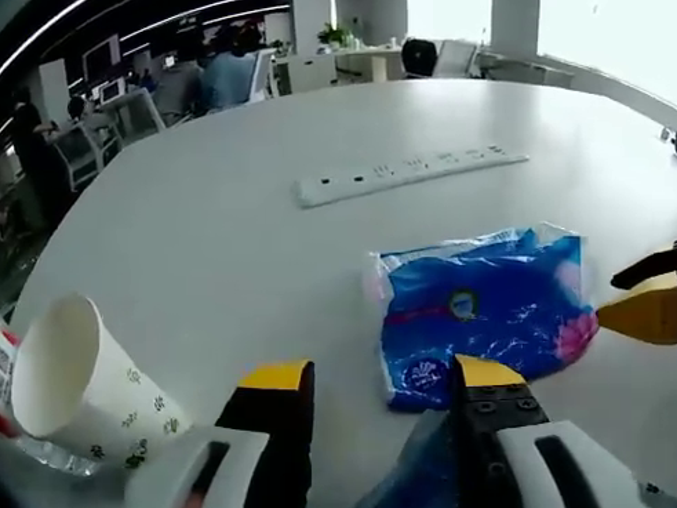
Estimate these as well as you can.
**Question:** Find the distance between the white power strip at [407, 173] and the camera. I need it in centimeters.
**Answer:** I'd estimate 29 centimeters.

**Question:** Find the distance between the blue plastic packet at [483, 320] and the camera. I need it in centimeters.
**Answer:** I'd estimate 14 centimeters.

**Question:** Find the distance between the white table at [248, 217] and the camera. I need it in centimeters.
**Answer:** I'd estimate 26 centimeters.

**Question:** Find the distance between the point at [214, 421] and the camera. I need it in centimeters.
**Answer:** I'd estimate 13 centimeters.

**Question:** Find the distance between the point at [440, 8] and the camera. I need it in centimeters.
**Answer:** I'd estimate 254 centimeters.

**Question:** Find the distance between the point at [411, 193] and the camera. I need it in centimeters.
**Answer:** I'd estimate 26 centimeters.

